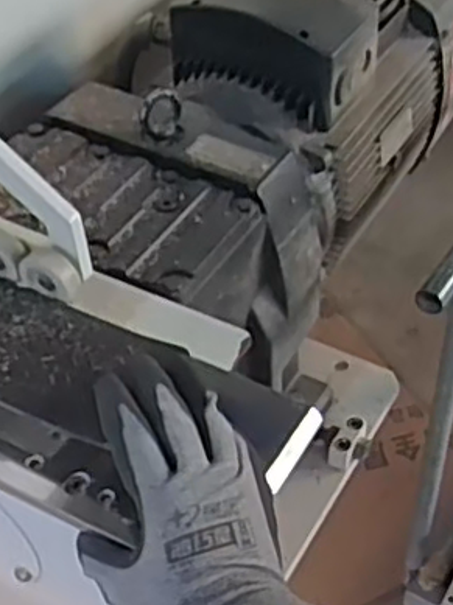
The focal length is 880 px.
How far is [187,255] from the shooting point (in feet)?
2.177

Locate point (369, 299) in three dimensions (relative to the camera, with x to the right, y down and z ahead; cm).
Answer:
(30.1, -0.6, 183.9)

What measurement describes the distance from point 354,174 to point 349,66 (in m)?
0.100

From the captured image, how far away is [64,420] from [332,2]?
1.712ft

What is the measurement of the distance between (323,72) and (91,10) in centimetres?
31.4

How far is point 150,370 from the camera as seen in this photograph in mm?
483

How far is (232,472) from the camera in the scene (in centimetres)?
45.5

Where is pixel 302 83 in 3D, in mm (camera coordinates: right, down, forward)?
(71, -197, 826)

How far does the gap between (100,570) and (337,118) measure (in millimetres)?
528

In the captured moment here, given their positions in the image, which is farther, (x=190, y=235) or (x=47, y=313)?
(x=190, y=235)

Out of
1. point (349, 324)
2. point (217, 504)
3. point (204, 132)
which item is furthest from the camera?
point (349, 324)

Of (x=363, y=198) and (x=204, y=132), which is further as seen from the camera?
(x=363, y=198)

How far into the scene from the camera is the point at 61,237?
551 millimetres

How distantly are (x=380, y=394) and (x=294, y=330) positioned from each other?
181mm

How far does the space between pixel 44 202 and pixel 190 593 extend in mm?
250

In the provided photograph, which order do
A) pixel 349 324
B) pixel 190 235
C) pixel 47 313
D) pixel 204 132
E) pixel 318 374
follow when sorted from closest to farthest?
1. pixel 47 313
2. pixel 190 235
3. pixel 204 132
4. pixel 318 374
5. pixel 349 324

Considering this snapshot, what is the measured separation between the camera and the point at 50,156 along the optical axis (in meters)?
0.761

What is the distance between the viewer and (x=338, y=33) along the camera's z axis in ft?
2.668

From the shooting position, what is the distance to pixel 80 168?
0.748 metres

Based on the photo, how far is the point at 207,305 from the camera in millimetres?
681

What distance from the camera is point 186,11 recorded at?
33.82 inches

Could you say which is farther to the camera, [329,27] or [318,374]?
[318,374]

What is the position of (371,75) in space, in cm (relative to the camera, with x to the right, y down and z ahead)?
(14.4, -22.2, 89.1)
